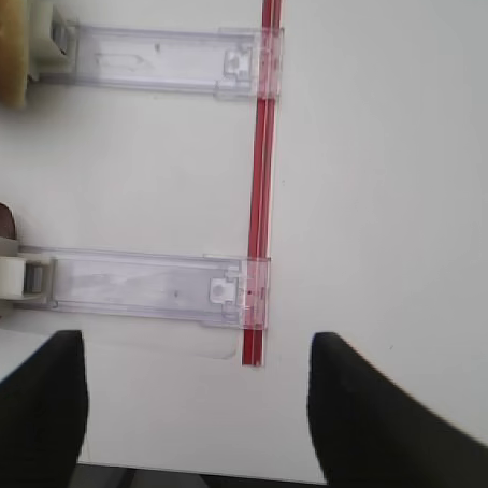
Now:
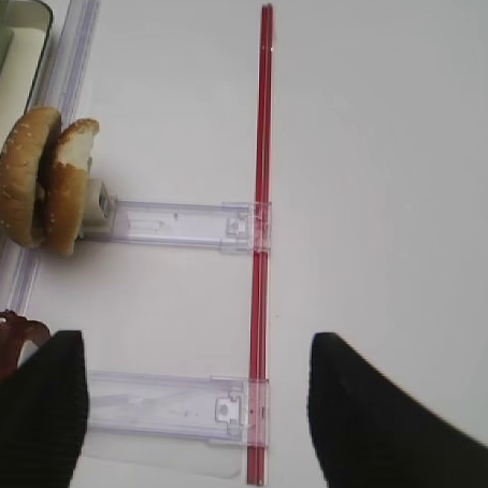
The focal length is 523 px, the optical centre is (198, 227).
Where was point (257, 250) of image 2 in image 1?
[262, 97]
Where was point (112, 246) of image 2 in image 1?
[77, 91]
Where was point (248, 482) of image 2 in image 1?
[244, 362]
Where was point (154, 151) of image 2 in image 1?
out of view
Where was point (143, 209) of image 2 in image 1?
[114, 37]
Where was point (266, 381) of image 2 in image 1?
[267, 259]
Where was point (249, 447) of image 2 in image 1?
[246, 330]
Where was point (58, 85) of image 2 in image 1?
out of view
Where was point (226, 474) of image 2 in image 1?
[220, 354]
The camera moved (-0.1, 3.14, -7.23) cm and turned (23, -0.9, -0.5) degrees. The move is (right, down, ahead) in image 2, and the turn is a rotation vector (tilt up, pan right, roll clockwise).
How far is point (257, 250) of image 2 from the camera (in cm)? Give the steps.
Match in image 1: (262, 97)
Lens distortion: small
Without the rotation = (262, 97) rotated by (-23, 0.9, 0.5) degrees = (269, 311)
Parallax in y = 311 - 250 = 61 px
Pixels from centre = 311 - 227 = 84 px
Depth = (focal length * move down - pixels from centre * move ahead) / parallax = (523 * 3.14 - 84 * (-7.23)) / 61 = (1642.22 - (-607.32)) / 61 = 2249.54 / 61 = 36.9 cm
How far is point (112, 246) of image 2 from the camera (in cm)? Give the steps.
Match in image 1: (77, 91)
Lens distortion: small
Without the rotation = (77, 91) rotated by (-23, 0.9, 0.5) degrees = (89, 304)
Parallax in y = 304 - 246 = 58 px
Pixels from centre = 304 - 227 = 77 px
Depth = (focal length * move down - pixels from centre * move ahead) / parallax = (523 * 3.14 - 77 * (-7.23)) / 58 = (1642.22 - (-556.71)) / 58 = 2198.93 / 58 = 37.9 cm
